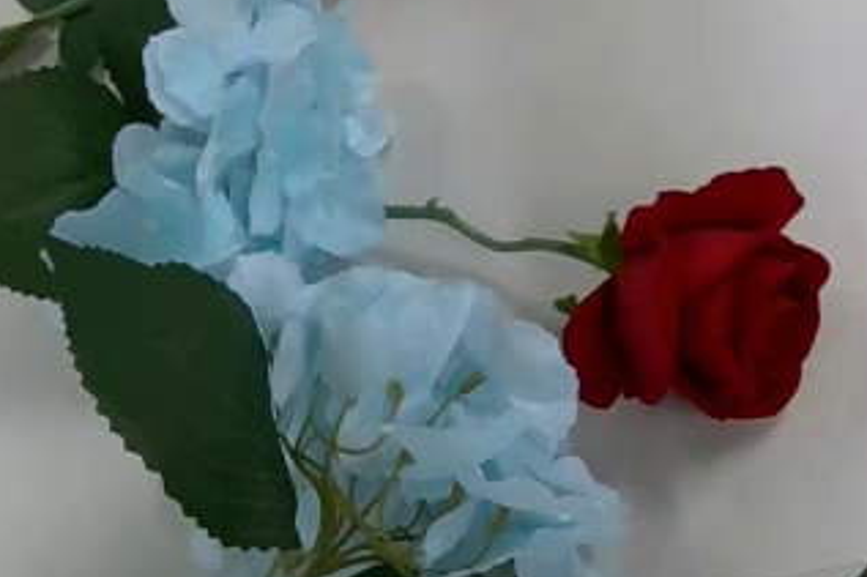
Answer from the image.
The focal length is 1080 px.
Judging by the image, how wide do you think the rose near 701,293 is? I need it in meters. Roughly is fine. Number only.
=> 0.07
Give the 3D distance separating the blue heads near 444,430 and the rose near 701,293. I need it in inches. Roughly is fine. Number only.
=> 4
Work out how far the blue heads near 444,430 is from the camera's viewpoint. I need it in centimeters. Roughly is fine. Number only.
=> 30
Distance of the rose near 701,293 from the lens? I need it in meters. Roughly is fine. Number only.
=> 0.33
